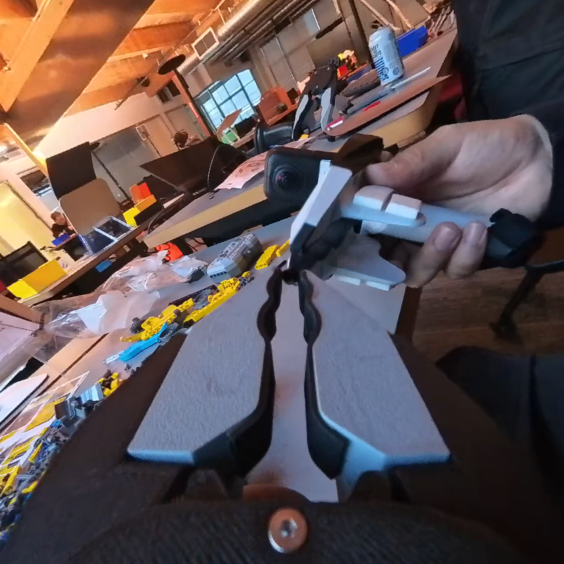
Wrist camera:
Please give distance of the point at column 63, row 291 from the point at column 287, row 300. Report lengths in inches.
72.1 inches
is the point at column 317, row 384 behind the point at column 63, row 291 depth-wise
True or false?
False
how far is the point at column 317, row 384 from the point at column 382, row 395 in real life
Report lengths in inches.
0.6 inches
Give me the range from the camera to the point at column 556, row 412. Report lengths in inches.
8.7 inches
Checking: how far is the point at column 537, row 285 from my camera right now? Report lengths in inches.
41.3 inches
